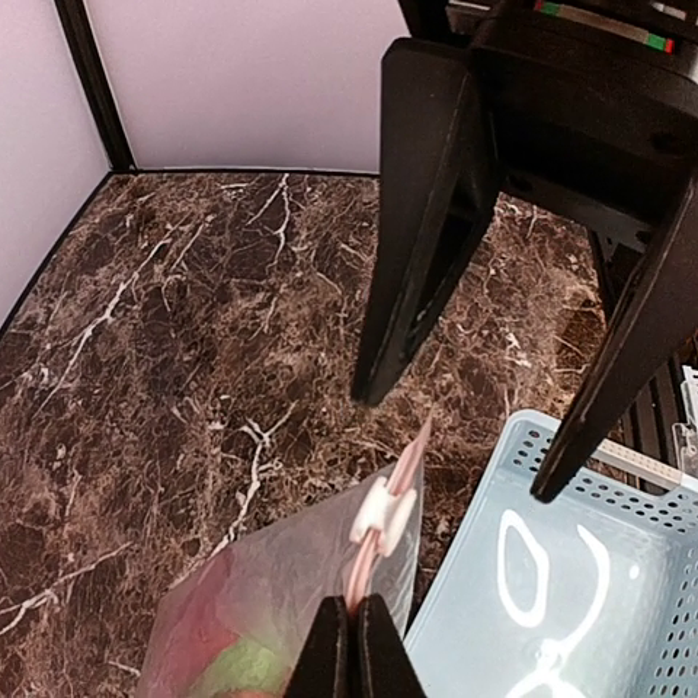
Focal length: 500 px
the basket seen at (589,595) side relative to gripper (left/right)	Right
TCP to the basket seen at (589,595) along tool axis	16.3 cm
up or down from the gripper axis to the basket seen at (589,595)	Down
